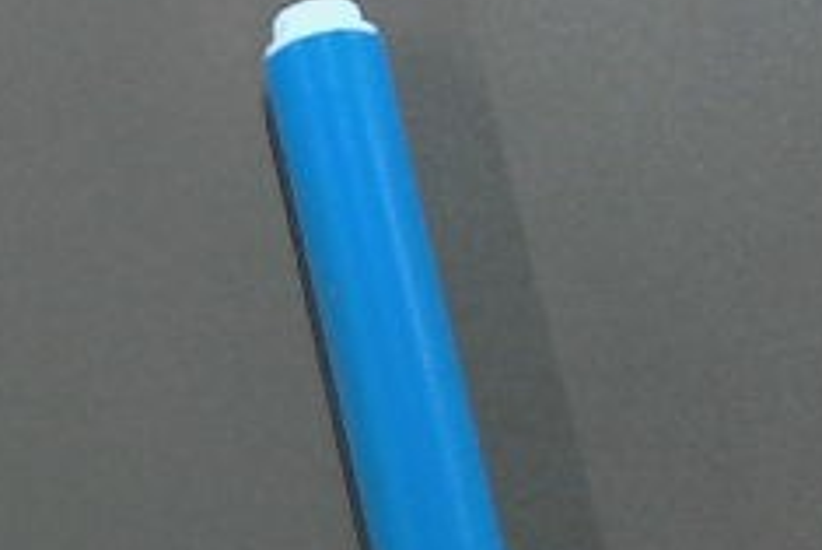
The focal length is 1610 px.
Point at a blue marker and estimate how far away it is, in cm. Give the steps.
Location: (390, 352)
Opposite edges: (351, 469), (473, 440)
Size in pixels = sqrt((473 - 351)^2 + (469 - 440)^2) = 125 px
Physical size: about 1.5 cm
Distance = focal length * physical size / size in pixels = 1610 * 1.5 / 125 = 19.3 cm
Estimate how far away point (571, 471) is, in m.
0.203
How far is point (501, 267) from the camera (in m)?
0.210
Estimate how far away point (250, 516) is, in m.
0.207
